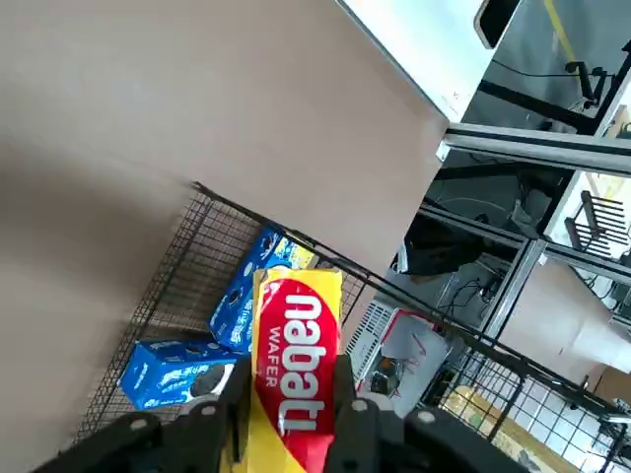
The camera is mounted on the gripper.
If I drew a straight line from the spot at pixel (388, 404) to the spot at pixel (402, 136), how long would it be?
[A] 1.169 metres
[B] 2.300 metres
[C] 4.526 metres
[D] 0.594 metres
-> [D] 0.594 metres
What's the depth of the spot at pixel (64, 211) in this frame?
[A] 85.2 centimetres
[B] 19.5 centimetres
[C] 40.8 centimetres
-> [C] 40.8 centimetres
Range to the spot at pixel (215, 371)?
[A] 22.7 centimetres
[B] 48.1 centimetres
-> [B] 48.1 centimetres
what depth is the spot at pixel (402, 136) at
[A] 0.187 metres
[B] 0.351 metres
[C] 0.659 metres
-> [C] 0.659 metres
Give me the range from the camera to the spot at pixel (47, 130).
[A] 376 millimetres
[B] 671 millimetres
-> [A] 376 millimetres
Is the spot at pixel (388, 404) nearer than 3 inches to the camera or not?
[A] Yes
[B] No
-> [B] No
